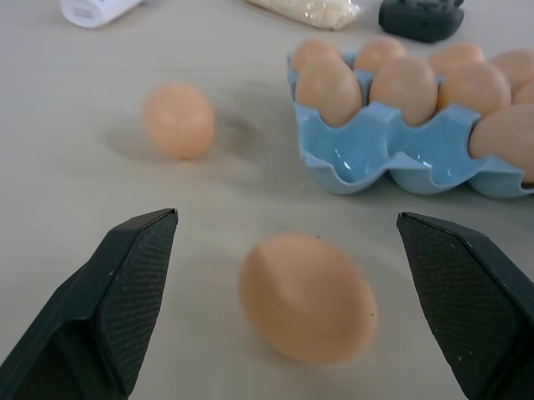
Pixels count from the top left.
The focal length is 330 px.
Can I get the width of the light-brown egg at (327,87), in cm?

4.1 cm

